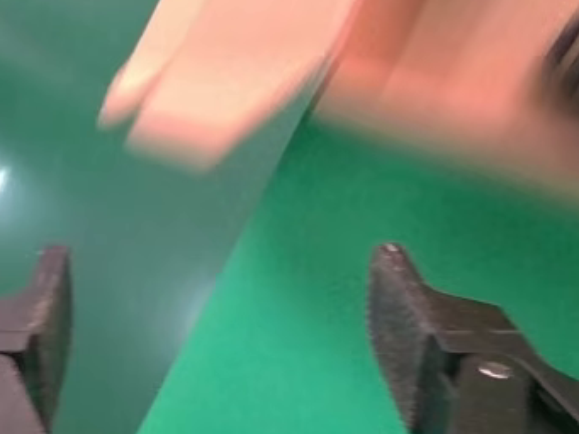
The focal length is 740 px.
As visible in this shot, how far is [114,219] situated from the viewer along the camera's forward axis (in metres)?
0.402

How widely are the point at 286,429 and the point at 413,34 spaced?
18.3cm

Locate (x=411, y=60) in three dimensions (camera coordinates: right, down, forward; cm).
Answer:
(5.1, -6.8, 33.7)

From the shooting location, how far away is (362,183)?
340 millimetres

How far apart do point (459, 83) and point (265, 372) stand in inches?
5.94

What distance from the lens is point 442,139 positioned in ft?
1.073

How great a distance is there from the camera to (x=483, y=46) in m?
0.322

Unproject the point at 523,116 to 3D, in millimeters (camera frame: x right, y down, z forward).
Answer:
(90, -39, 309)

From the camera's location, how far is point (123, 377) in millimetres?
376

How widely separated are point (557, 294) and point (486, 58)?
0.327 feet

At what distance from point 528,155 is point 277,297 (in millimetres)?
122

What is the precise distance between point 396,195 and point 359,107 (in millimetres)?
45

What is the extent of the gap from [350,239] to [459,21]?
10.3 centimetres

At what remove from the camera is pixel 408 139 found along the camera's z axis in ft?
1.101

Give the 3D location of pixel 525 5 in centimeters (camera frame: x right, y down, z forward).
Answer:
(9.2, -8.4, 31.7)

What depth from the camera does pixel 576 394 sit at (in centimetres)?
12.0

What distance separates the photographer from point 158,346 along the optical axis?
371 millimetres

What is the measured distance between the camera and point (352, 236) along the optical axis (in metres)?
0.337
